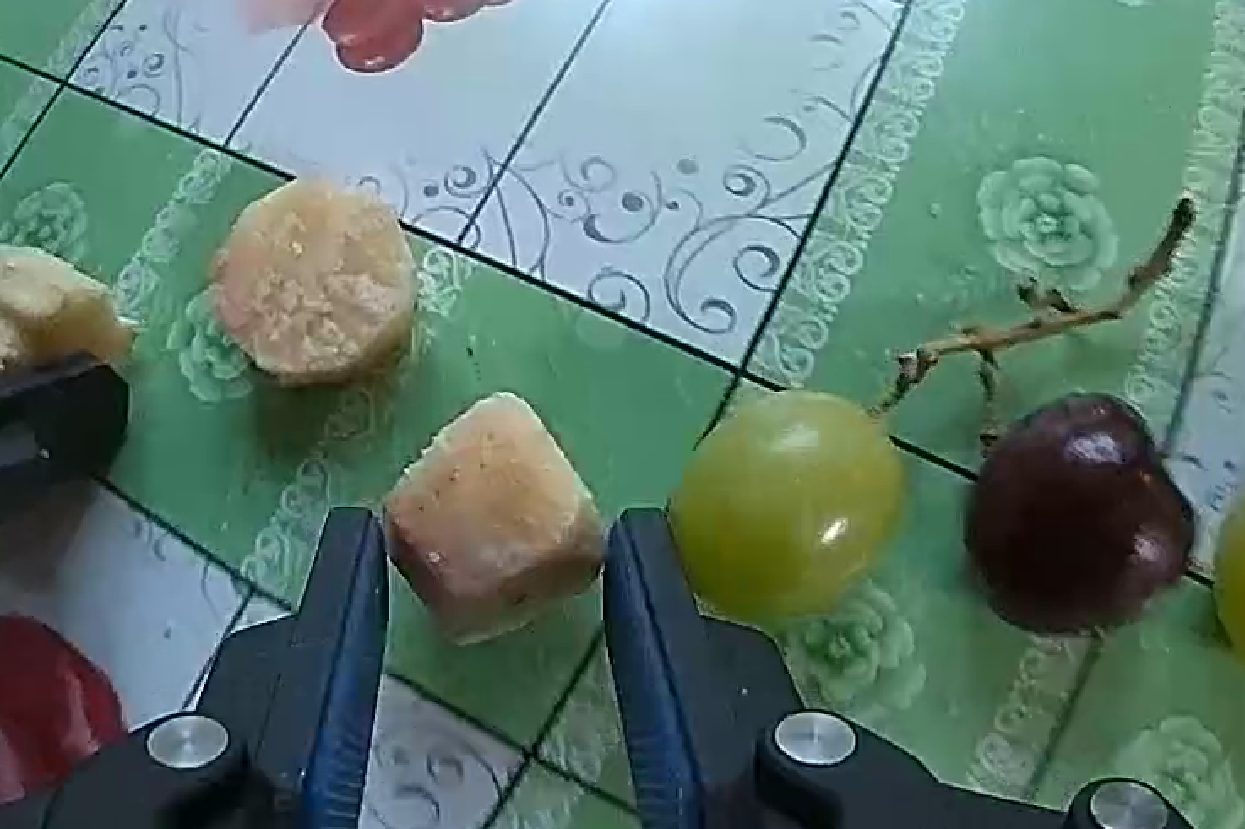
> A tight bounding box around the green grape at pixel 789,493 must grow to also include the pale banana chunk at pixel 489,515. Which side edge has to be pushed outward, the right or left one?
left
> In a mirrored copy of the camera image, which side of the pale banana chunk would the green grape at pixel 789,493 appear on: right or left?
left
